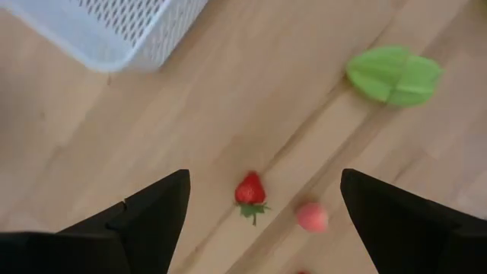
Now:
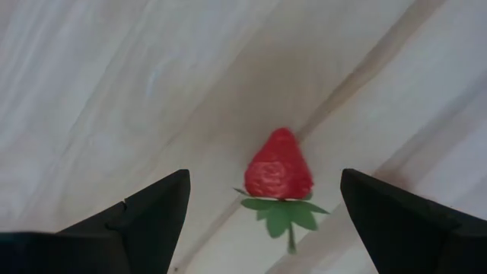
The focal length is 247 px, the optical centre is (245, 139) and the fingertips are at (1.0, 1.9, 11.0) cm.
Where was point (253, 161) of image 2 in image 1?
[239, 185]
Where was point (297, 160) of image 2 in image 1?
[259, 187]
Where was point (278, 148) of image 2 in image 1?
[250, 180]
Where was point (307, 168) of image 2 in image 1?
[263, 191]
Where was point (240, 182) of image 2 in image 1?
[232, 195]
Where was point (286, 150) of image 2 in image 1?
[254, 181]
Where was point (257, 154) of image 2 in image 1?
[240, 182]
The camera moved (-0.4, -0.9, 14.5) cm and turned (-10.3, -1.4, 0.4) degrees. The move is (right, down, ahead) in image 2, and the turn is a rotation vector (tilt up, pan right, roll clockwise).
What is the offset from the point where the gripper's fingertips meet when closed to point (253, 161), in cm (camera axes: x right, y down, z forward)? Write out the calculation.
Same point in image 1: (239, 185)
Lens distortion: small
Corrected for the turn = (239, 185) rotated by (10.3, 1.4, -0.4) degrees = (245, 140)
Disparity in y = 140 - 161 = -21 px
Pixels from centre = 140 - 139 = 1 px
Depth = (focal length * move down - pixels from centre * move ahead) / disparity = (247 * (-0.9) - 1 * 14.5) / (-21) = (-222.3 - 14.5) / (-21) = -236.8 / (-21) = 11.3 cm
Right of the camera = (x - centre x) * depth / focal length = (253 - 245) * 11.3 / 247 = 0.4 cm
Down from the camera = (y - centre y) * depth / focal length = (161 - 139) * 11.3 / 247 = 1.0 cm
From the fingertips = (right, down, depth) - fingertips = (0.4, 1.0, 11.3) - (1.0, 1.9, 11.0) = (-0.6, -0.9, 0.3) cm
If I closed now, would that point be between the fingertips? maybe
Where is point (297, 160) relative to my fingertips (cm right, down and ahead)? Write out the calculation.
Same point in image 1: (259, 187)
Lens distortion: small
Corrected for the turn = (259, 187) rotated by (10.3, 1.4, -0.4) degrees = (265, 142)
Disparity in x = 265 - 297 = -32 px
Pixels from centre = 265 - 245 = 20 px
Depth = (focal length * move right - pixels from centre * move ahead) / disparity = (247 * (-0.4) - 20 * 14.5) / (-32) = (-98.8 - 290) / (-32) = -388.8 / (-32) = 12.2 cm
Right of the camera = (x - centre x) * depth / focal length = (297 - 245) * 12.2 / 247 = 2.6 cm
Down from the camera = (y - centre y) * depth / focal length = (160 - 139) * 12.2 / 247 = 1.0 cm
From the fingertips = (right, down, depth) - fingertips = (2.6, 1.0, 12.2) - (1.0, 1.9, 11.0) = (1.6, -0.9, 1.2) cm
If I closed now, would that point be between the fingertips? maybe
